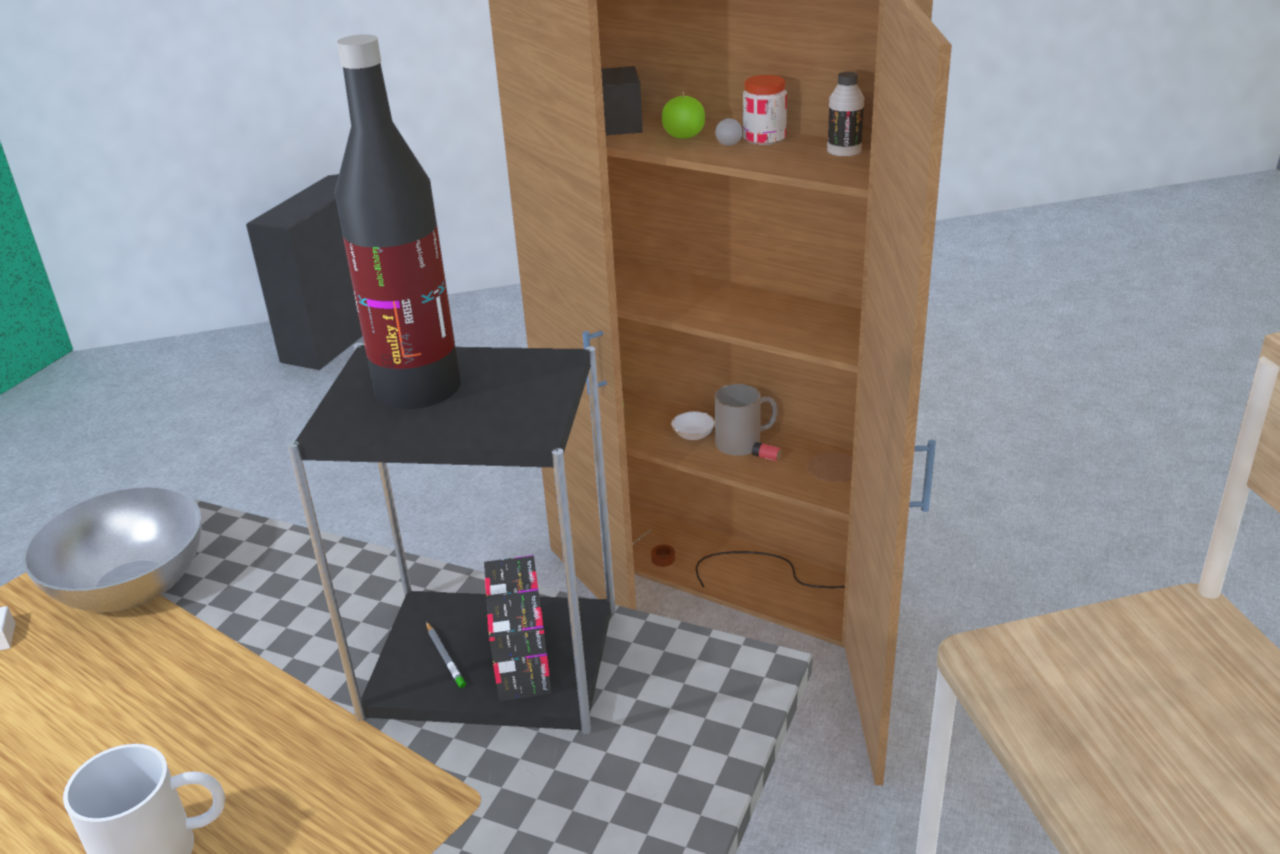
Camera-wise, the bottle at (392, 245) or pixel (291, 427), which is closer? the bottle at (392, 245)
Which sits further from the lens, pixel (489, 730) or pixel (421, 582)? pixel (421, 582)
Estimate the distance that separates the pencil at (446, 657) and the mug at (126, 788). around 12.1 in
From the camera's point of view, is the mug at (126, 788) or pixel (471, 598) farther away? pixel (471, 598)
